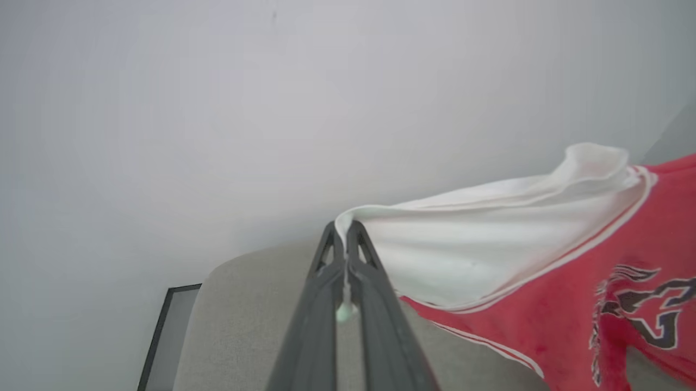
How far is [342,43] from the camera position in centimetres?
34.0

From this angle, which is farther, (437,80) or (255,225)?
(255,225)

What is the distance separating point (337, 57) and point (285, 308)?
0.384 m

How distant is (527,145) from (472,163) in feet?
0.308

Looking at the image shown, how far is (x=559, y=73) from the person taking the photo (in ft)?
1.191

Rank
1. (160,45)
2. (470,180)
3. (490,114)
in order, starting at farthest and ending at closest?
(470,180) → (490,114) → (160,45)

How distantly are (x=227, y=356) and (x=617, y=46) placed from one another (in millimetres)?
701

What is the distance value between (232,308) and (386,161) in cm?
37.0

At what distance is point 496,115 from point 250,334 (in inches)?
20.18

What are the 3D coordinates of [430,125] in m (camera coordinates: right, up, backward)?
(0.133, 0.094, -0.431)

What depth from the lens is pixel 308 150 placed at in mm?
463

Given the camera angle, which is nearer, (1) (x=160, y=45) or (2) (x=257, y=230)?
(1) (x=160, y=45)

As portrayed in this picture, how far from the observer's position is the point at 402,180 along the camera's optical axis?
523 mm

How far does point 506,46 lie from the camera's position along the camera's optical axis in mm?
342

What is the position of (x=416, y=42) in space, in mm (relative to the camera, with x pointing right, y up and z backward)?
(88, 182, -342)

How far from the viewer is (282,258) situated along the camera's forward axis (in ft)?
1.648

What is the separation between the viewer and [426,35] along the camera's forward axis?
33.7 cm

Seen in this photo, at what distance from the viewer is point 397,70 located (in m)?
0.367

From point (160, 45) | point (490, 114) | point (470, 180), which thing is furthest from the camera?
point (470, 180)

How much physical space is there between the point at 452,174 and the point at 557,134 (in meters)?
0.181

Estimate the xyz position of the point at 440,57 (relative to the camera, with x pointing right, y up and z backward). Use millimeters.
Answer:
(122, 169, -355)

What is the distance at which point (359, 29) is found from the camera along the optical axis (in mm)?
330

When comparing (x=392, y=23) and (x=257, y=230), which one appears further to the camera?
(x=257, y=230)
